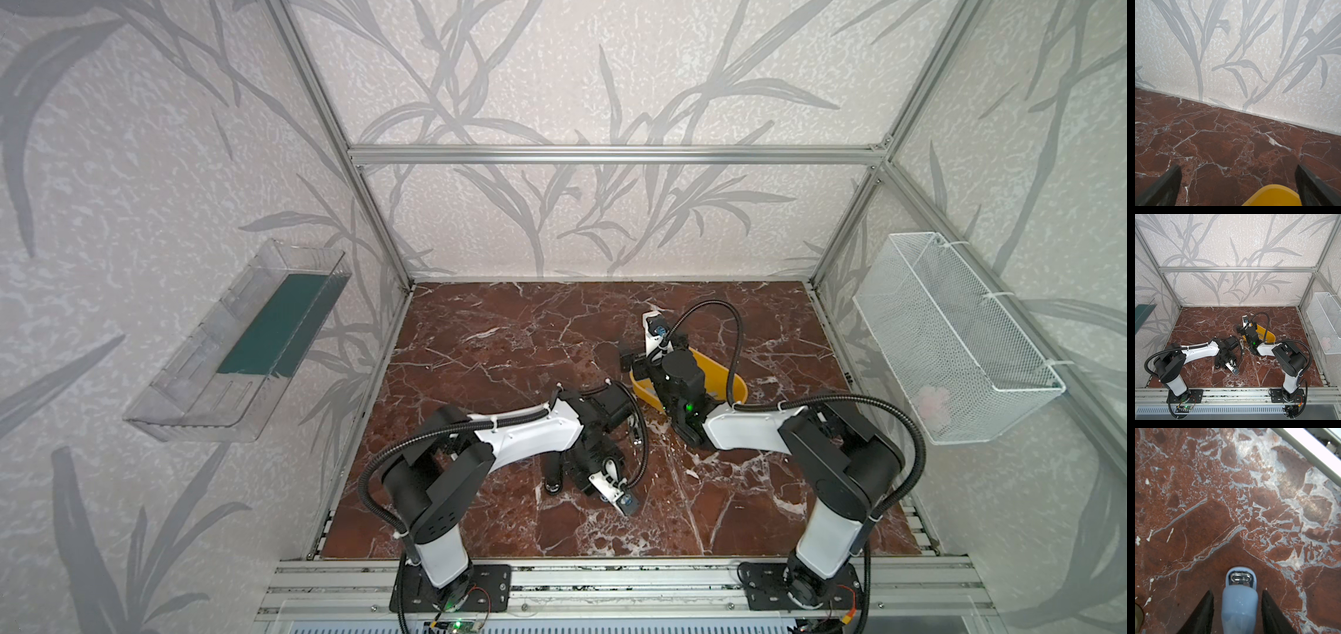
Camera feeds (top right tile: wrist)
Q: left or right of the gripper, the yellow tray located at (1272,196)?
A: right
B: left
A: A: right
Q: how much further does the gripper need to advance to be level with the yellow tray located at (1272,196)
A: 0.05 m
